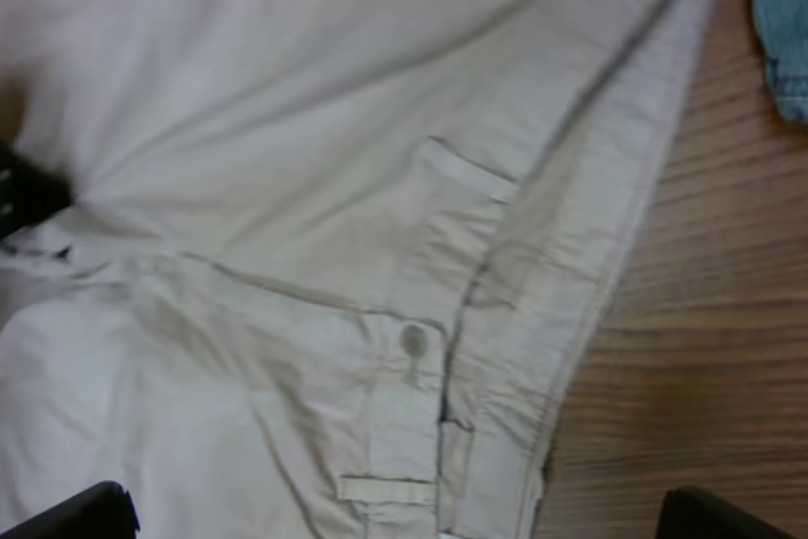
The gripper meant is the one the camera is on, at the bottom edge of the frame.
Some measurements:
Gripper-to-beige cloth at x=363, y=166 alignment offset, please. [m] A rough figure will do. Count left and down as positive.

[0.02, -0.01]

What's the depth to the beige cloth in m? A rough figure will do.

0.33

